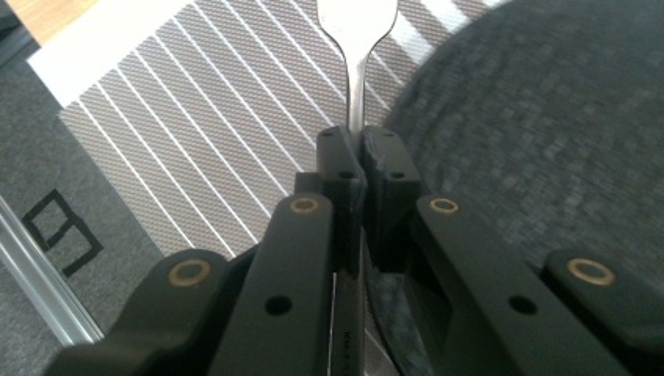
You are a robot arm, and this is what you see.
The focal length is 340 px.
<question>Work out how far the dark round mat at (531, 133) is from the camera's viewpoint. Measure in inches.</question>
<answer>5.7</answer>
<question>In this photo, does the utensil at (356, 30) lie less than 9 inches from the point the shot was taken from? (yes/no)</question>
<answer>yes</answer>
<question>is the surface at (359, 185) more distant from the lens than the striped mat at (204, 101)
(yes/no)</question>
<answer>no</answer>
